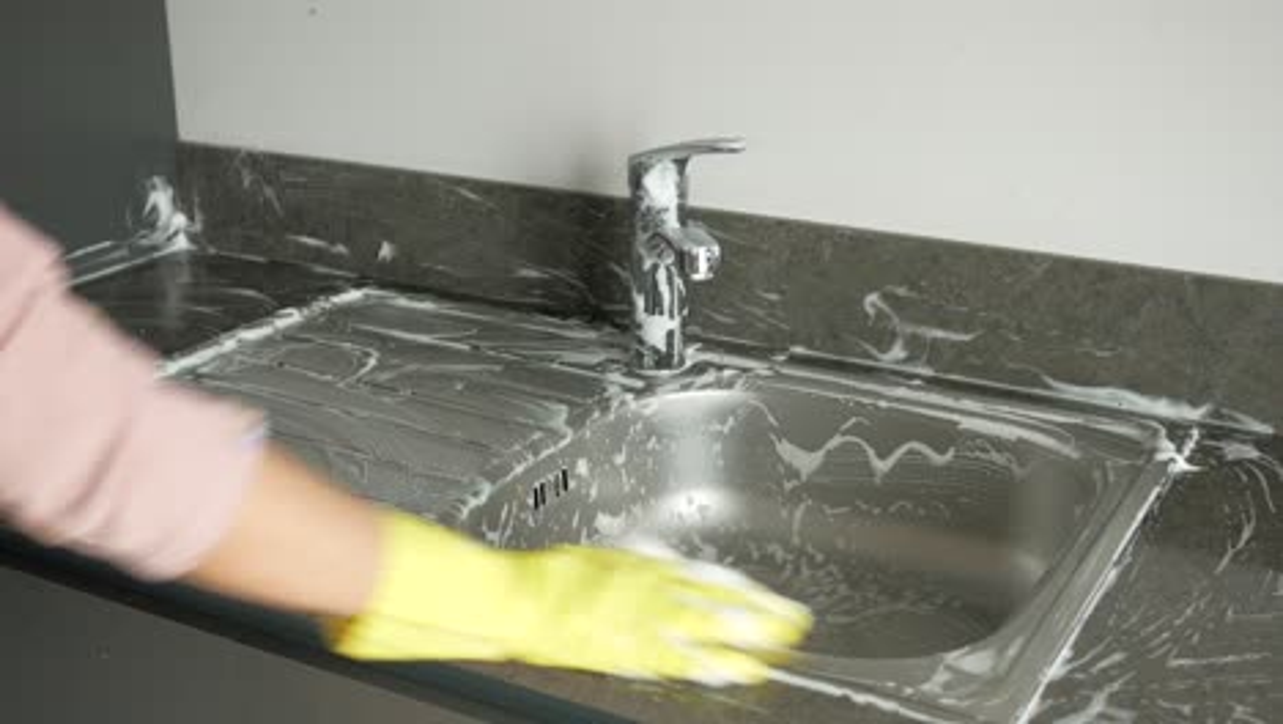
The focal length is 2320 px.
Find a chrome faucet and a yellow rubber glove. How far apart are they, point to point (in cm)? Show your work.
Chrome faucet: at (667, 248), depth ~ 166.7 cm
Yellow rubber glove: at (568, 607), depth ~ 142.5 cm
Difference across the image ~ 24.1 cm
Depth difference = 166.7 - 142.5 = 24.2 cm
Distance = sqrt(difference across the image**2 + depth difference**2) = sqrt(24.1**2 + 24.2**2) = 34.2 cm
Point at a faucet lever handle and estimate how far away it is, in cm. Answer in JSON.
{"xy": [681, 152], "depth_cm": 164.6}
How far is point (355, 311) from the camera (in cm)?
185.2
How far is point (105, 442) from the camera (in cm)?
117.8
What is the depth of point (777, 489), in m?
1.698
